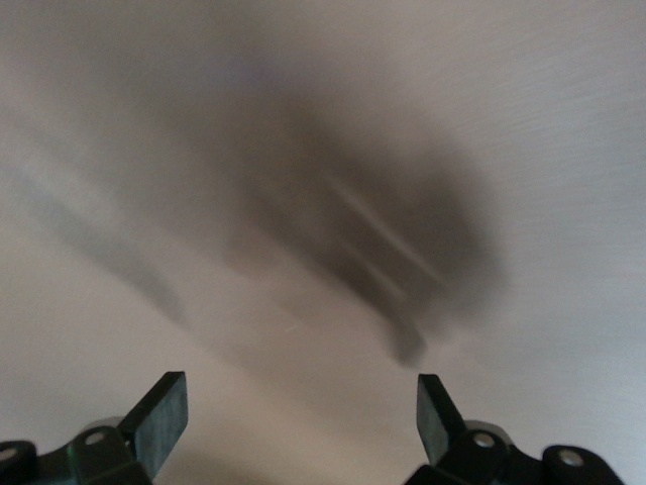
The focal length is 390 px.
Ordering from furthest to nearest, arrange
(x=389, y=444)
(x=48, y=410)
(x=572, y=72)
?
(x=48, y=410), (x=389, y=444), (x=572, y=72)

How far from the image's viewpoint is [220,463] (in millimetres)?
259

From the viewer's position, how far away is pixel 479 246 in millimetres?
115

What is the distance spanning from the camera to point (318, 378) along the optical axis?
6.85 inches

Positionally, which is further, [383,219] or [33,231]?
[33,231]

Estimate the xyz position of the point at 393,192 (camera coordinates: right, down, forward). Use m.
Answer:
(0.019, -0.015, 0.110)

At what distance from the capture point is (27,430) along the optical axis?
0.965 ft

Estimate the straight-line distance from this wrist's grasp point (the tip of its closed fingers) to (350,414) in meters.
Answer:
0.04

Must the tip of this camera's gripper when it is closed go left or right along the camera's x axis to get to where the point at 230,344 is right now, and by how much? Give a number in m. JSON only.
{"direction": "left", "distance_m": 0.031}

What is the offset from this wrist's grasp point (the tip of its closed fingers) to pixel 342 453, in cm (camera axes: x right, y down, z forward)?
(1.9, 5.1, 5.0)

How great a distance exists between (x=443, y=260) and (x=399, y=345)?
4.4cm

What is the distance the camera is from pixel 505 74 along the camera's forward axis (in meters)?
0.09

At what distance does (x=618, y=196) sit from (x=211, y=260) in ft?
0.41

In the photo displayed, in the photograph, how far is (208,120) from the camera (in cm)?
10.8

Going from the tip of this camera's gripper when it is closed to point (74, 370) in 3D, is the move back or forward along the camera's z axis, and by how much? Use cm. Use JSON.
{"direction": "forward", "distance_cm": 5.4}

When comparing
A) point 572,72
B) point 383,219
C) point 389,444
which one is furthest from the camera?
point 389,444

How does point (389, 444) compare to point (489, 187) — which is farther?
point (389, 444)

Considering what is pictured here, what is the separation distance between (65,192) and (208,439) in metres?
0.17

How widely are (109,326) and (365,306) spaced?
0.12 metres

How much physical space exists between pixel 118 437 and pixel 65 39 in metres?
0.11

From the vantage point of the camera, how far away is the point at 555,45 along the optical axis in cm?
8.1

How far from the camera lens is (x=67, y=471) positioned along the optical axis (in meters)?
0.10

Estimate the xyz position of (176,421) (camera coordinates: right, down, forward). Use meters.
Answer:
(-0.054, 0.063, 0.140)

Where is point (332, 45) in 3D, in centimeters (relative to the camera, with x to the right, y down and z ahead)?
(0.1, -4.6, 9.0)

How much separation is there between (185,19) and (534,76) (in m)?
0.08

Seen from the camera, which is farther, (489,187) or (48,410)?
(48,410)

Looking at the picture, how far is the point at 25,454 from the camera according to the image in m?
0.10
